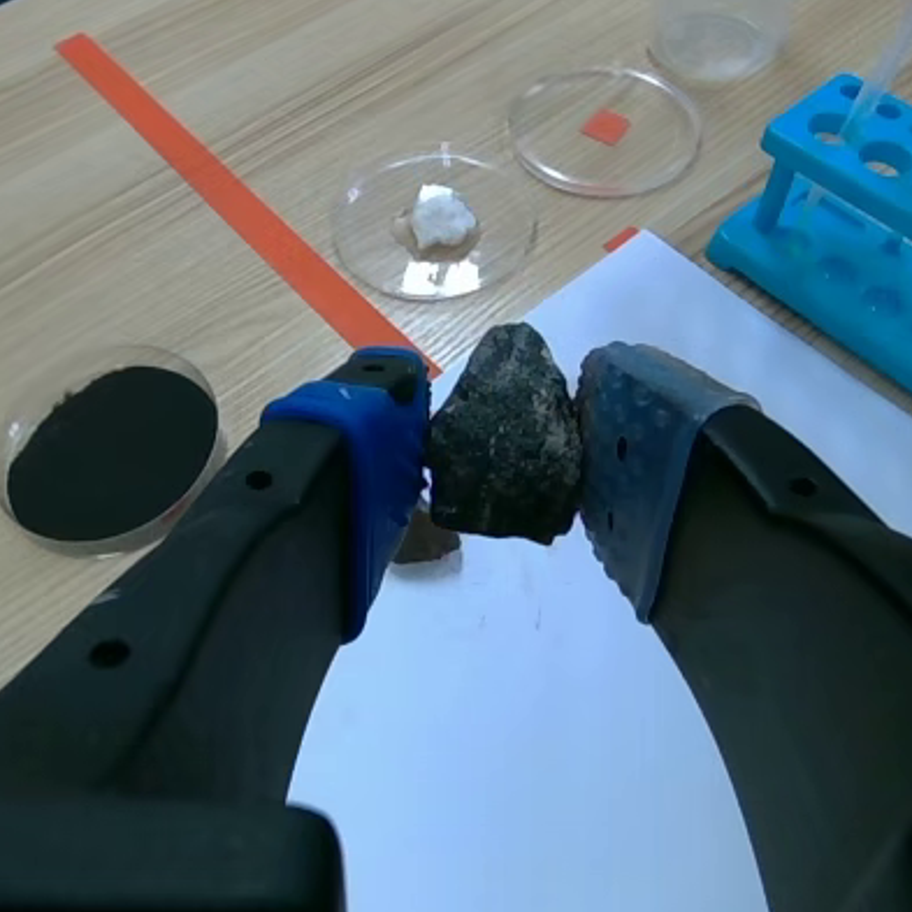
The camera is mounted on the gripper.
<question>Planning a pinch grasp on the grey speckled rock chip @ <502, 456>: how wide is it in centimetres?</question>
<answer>about 2.2 centimetres</answer>
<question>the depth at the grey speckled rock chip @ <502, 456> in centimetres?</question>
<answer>about 13.2 centimetres</answer>
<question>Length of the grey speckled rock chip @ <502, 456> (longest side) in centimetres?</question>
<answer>about 3.2 centimetres</answer>
